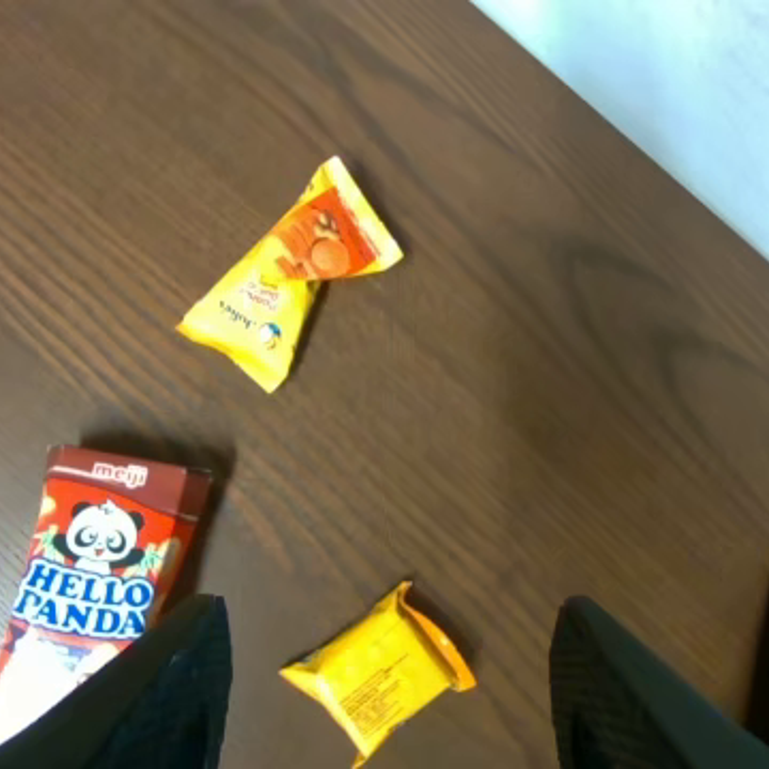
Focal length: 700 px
**Where is the yellow packet at <391, 663> relative to the red snack packet at <120, 503> in the image, left or right?**
Right.

**As the frame is displayed, does the red snack packet at <120, 503> sit down or up from the yellow packet at <391, 663>?**
Up.

